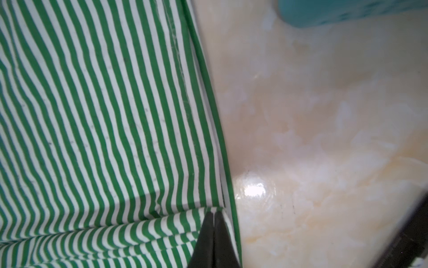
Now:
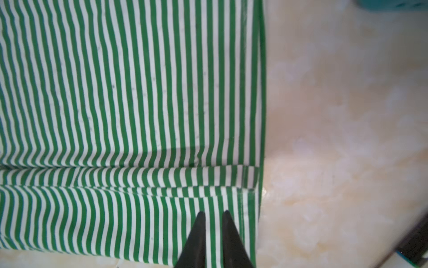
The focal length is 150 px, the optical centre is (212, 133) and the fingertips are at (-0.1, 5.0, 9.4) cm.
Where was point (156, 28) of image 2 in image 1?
[80, 71]
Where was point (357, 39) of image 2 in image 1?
[292, 58]
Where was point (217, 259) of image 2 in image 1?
out of view
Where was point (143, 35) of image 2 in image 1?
[69, 82]
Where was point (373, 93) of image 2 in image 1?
[319, 114]
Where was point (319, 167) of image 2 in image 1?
[276, 199]
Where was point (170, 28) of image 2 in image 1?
[96, 67]
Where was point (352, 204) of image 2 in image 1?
[318, 232]
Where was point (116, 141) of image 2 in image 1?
[68, 201]
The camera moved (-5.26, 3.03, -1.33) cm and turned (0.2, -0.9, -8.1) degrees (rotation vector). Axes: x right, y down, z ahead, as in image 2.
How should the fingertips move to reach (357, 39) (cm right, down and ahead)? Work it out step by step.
Same point in image 1: (292, 58)
Lens distortion: small
Without the rotation = (292, 58) rotated by (-0.2, 0.9, 8.1) degrees = (305, 70)
Parallax in x = 305 - 357 = -52 px
Pixels from centre = 305 - 212 = 93 px
Depth = (focal length * move right - pixels from centre * move ahead) / parallax = (150 * (-5.26) - 93 * (-1.33)) / (-52) = (-789 - (-123.69)) / (-52) = -665.31 / (-52) = 12.8 cm
Right of the camera: about 12.4 cm
Down from the camera: about -7.6 cm
Offset = (right, down, depth) - fingertips = (12.4, -7.6, 12.8) - (-0.1, 5.0, 9.4) = (12.5, -12.6, 3.4) cm
Would the fingertips close on that exact spot? no
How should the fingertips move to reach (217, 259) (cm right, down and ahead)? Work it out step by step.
Same point in image 1: out of view, so can't triangulate
Depth by eye: about 15.9 cm
Right of the camera: about 0.5 cm
Down from the camera: about 12.5 cm
Offset = (right, down, depth) - fingertips = (0.5, 12.5, 15.9) - (-0.1, 5.0, 9.4) = (0.6, 7.5, 6.5) cm
Would the fingertips close on that exact spot? no
